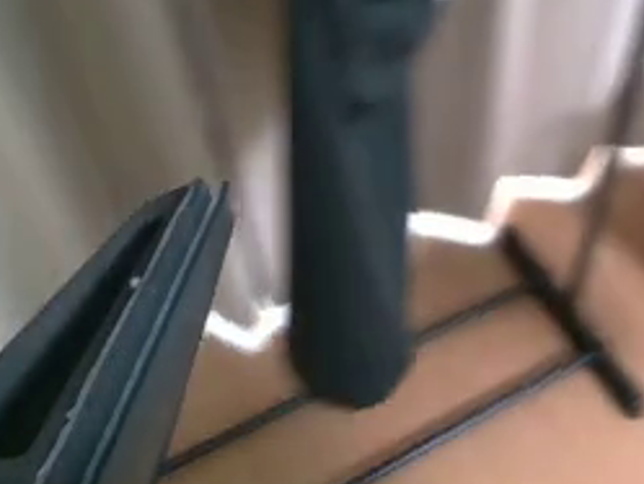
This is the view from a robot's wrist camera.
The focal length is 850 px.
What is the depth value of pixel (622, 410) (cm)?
129.4 cm
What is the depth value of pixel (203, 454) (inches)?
50.9 in
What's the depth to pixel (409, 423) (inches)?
51.6 in
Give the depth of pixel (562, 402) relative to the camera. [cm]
131.2 cm
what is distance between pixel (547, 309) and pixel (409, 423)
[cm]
31.9 cm
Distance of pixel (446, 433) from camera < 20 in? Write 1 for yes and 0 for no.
0
